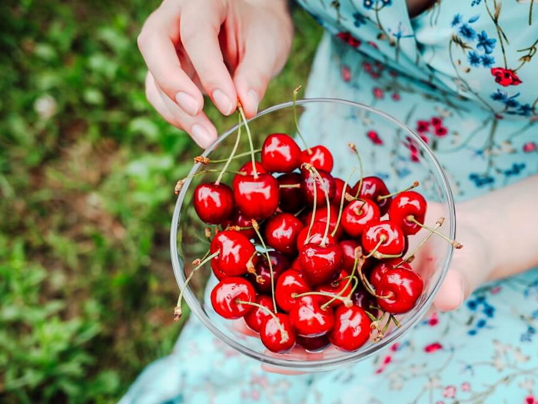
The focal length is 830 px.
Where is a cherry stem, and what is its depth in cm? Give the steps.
Location: (269, 262)
Edge pixels: (254, 219), (277, 312)
Apparent span = sqrt((277 - 254)^2 + (312 - 219)^2) = 96 px
Real span: about 4.8 cm
Distance from the camera = focal length * real span / apparent span = 830 * 4.8 / 96 = 41.5 cm
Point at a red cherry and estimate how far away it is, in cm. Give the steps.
Location: (399, 290)
Edge pixels: (381, 308), (416, 272)
Apparent span = sqrt((416 - 381)^2 + (308 - 272)^2) = 50 px
Real span: about 2.4 cm
Distance from the camera = focal length * real span / apparent span = 830 * 2.4 / 50 = 39.8 cm
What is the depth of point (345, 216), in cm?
42.9
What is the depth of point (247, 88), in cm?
43.1
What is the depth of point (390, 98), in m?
0.534
